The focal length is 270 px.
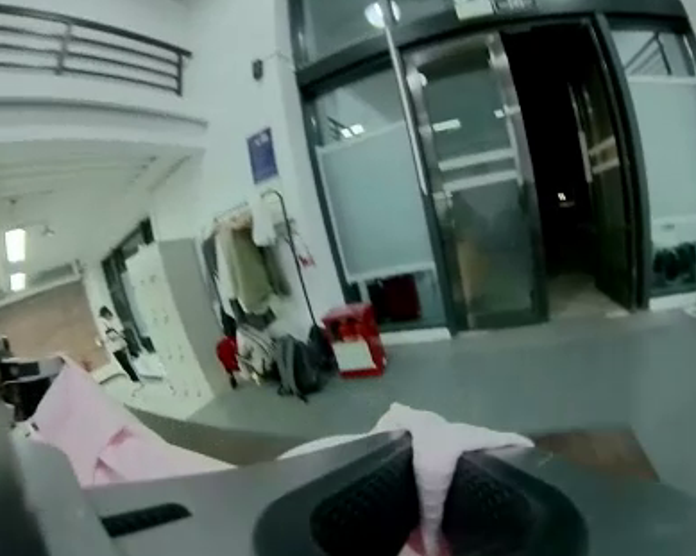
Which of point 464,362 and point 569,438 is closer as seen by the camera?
point 569,438

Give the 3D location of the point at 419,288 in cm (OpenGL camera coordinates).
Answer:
(61.6, -8.9, -229.6)

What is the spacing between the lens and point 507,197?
1723mm

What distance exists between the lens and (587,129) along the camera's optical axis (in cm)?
159.3

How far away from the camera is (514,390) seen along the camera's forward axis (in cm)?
122.9

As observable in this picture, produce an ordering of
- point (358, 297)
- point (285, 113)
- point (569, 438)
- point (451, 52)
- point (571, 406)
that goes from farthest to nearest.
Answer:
point (358, 297) > point (285, 113) > point (451, 52) > point (571, 406) > point (569, 438)

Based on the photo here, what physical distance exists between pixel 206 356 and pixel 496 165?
329.5 centimetres

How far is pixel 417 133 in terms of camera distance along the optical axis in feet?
6.32

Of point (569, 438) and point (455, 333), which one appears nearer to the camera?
point (569, 438)

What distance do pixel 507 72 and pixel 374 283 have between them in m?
2.06

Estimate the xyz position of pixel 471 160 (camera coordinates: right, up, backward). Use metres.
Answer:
(0.873, 0.910, -1.801)

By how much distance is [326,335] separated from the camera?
2210mm

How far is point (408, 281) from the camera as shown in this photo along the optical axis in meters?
2.33

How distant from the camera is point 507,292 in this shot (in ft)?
6.19

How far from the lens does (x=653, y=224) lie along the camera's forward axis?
1205mm

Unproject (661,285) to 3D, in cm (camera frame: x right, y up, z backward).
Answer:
(247.8, 0.7, -124.9)

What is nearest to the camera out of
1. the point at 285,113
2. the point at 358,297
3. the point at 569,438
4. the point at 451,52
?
the point at 569,438

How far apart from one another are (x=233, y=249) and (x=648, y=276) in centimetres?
316.2

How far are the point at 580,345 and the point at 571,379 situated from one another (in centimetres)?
39.4

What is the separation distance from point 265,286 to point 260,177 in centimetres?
94.6

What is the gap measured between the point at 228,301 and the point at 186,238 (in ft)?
3.28

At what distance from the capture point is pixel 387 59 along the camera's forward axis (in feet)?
6.35

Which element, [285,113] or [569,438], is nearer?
[569,438]
